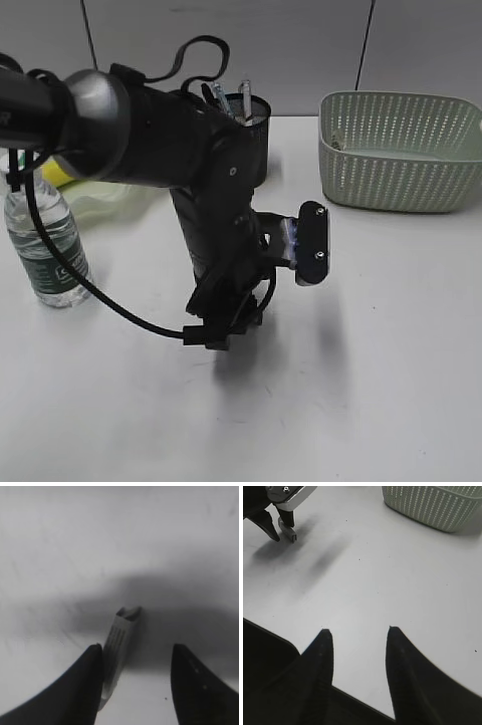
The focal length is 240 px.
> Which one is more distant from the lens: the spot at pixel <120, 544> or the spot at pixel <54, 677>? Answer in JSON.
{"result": "spot at pixel <54, 677>"}
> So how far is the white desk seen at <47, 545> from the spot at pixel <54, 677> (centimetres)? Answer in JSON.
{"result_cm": 7.6}
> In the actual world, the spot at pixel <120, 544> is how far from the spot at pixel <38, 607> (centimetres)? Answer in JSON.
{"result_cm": 5.7}
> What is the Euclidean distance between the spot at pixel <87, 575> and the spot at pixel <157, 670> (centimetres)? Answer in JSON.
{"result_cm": 6.4}
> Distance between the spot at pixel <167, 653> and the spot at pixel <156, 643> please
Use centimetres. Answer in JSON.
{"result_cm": 0.8}
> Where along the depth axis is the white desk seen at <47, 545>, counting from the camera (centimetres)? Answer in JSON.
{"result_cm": 12.6}
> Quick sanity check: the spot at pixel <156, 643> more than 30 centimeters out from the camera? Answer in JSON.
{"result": false}
